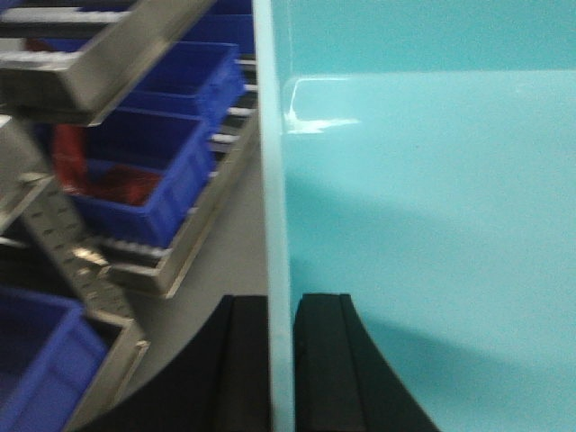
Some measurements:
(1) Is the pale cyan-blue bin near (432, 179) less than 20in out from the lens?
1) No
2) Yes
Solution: 2
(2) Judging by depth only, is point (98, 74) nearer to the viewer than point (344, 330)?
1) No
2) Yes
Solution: 1
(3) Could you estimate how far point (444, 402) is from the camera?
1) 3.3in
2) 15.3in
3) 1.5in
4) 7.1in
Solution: 4
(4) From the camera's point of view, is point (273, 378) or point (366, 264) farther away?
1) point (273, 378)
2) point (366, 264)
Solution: 2
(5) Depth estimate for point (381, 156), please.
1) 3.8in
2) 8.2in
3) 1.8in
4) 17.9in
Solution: 2
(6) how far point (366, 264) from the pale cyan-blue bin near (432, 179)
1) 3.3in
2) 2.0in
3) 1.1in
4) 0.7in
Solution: 2
